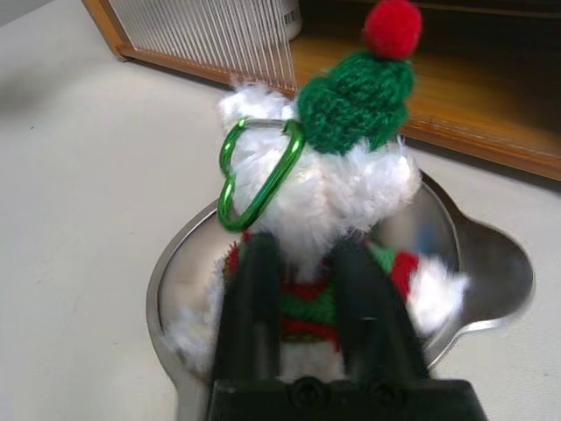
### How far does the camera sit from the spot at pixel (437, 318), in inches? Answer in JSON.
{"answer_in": 4.5}

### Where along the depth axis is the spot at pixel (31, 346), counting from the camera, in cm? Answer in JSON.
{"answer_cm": 20.6}

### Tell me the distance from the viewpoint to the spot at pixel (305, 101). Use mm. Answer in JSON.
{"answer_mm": 100}

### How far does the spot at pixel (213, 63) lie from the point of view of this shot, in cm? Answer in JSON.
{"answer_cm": 32.8}

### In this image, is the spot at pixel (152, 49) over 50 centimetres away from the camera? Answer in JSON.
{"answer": false}

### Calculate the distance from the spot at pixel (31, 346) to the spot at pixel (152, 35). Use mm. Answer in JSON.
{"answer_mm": 306}

